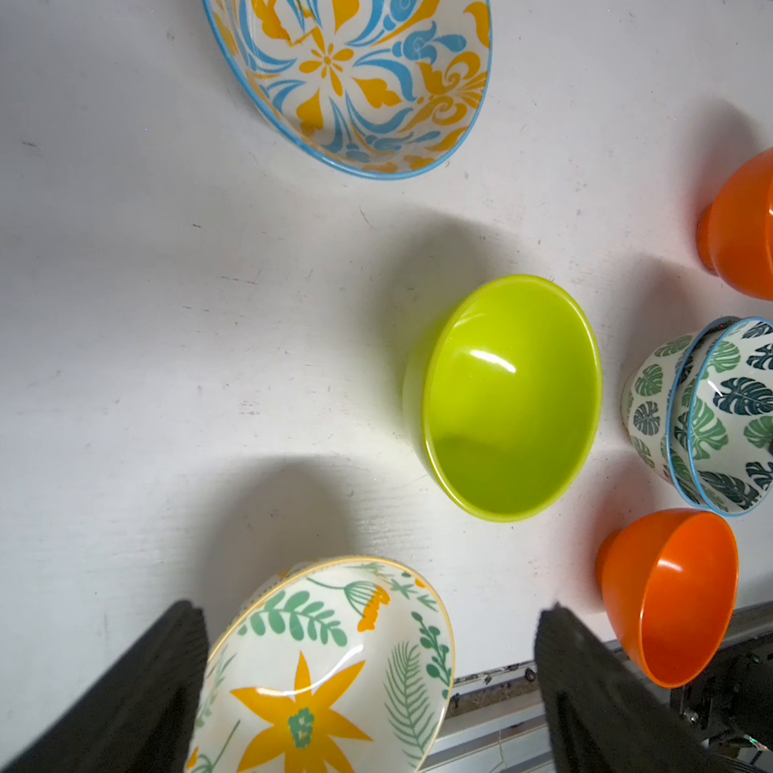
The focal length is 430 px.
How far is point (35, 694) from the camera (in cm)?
18.2
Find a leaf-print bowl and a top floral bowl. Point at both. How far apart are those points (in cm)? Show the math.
Leaf-print bowl: pixel (737, 398), depth: about 31.1 cm
Top floral bowl: pixel (363, 76), depth: about 21.4 cm
Offset across the image: about 30.7 cm
Depth offset = 31.1 - 21.4 = 9.7 cm
Distance = sqrt(offset across the image^2 + depth offset^2) = sqrt(30.7^2 + 9.7^2) = 32.2 cm
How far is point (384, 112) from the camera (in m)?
0.216
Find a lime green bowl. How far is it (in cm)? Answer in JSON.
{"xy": [505, 372], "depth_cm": 25.1}
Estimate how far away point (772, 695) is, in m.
0.385
